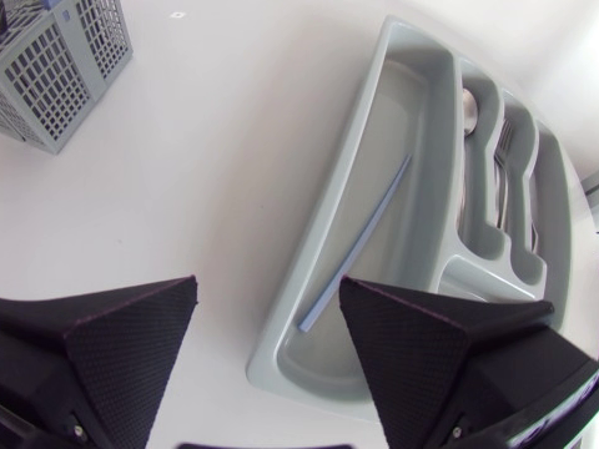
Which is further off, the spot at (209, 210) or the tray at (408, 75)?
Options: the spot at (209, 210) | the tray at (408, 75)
the tray at (408, 75)

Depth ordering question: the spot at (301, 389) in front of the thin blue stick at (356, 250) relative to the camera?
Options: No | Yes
Yes

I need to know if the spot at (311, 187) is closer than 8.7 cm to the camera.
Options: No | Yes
No

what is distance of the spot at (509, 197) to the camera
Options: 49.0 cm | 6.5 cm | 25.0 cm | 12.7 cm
25.0 cm

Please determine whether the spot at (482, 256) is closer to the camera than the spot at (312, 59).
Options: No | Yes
Yes

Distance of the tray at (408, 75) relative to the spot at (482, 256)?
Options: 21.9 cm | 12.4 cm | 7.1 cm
21.9 cm

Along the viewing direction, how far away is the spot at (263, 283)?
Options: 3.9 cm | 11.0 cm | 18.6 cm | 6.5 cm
18.6 cm

